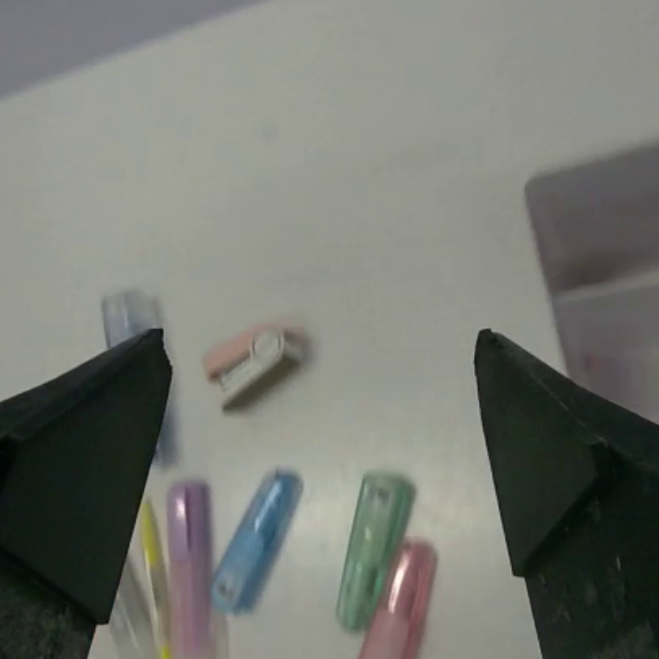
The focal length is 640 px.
Query: How long is the blue marker seen at <250, 557> in cm?
Result: 8.6
Query: Does the blue marker seen at <250, 557> stretch wider than 6 centimetres? Yes or no?
Result: no
